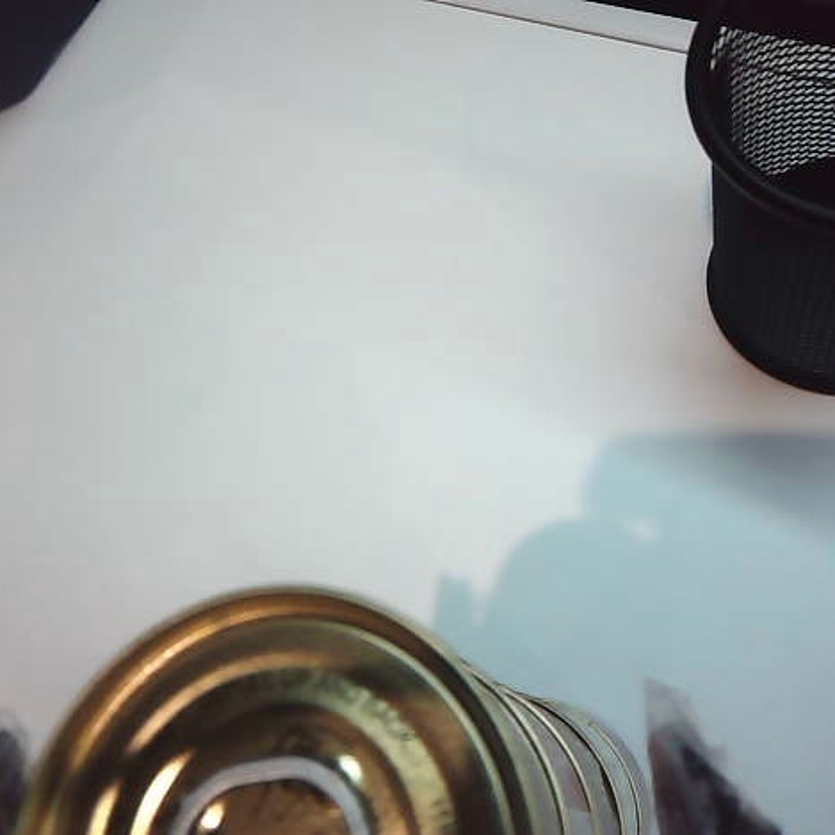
> the move, not forward, that aims the claw at the can at <283, 720>, in centimeters?
Left by 0.4 cm and up by 1.4 cm
> Give me the depth of the can at <283, 720>.
A. 4.5 cm
B. 14.7 cm
C. 8.2 cm
D. 2.5 cm
C. 8.2 cm
